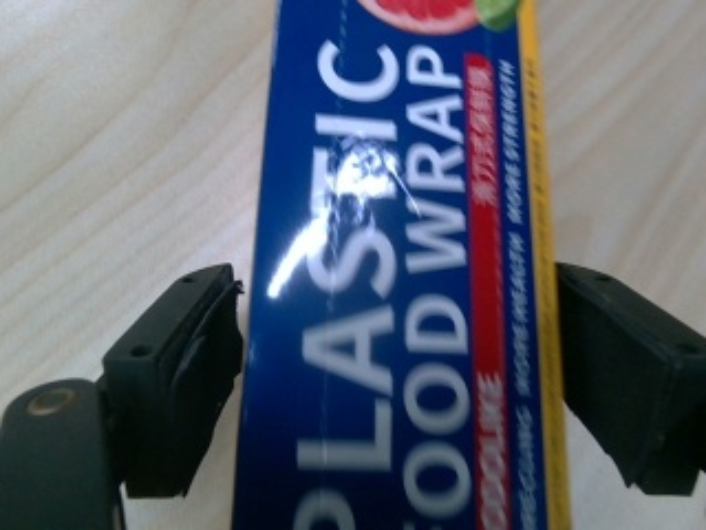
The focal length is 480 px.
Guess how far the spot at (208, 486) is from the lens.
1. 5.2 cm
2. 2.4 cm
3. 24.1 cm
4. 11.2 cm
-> 4.
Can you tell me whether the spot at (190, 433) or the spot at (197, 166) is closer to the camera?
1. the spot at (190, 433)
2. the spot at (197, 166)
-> 1.
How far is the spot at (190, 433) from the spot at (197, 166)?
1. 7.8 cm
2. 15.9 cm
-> 1.
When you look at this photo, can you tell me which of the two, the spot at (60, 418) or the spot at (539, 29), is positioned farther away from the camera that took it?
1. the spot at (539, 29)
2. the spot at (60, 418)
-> 1.
